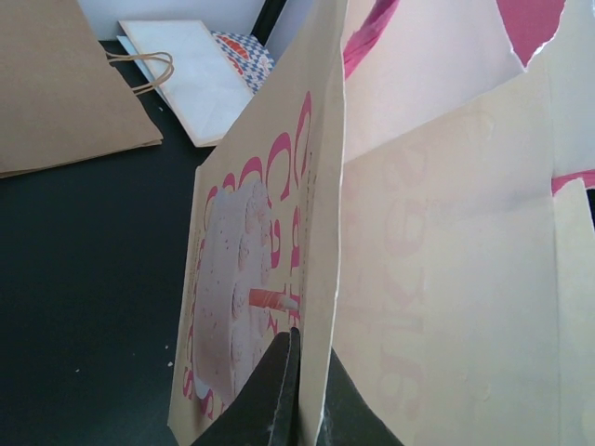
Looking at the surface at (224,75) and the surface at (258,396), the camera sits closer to the surface at (258,396).
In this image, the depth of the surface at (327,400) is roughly 59 millimeters.
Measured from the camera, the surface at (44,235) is 369 millimeters away.
